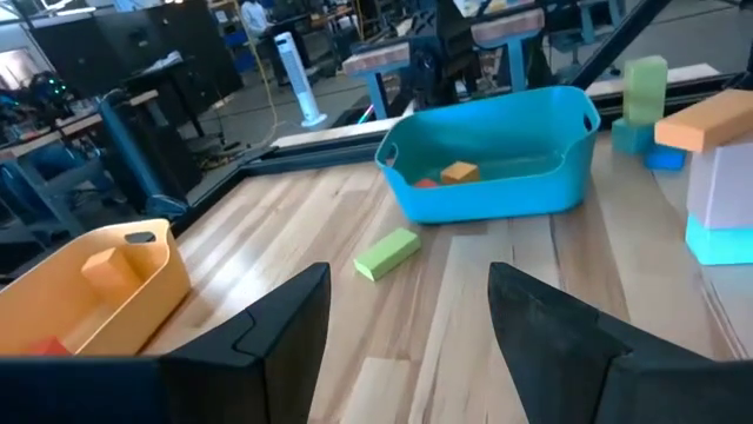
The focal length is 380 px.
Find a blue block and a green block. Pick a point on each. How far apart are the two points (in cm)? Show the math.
Blue block: at (631, 137), depth ≈ 40.2 cm
Green block: at (398, 245), depth ≈ 36.3 cm
Difference across the image ≈ 27.4 cm
Depth difference = 40.2 − 36.3 = 3.9 cm
Total distance = √(difference across the image² + depth difference²) = √(27.4² + 3.9²) = 27.7 cm
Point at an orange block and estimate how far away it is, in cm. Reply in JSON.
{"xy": [707, 124], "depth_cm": 22.0}
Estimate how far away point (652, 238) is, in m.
0.30
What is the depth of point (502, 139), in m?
0.45
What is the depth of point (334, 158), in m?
0.62
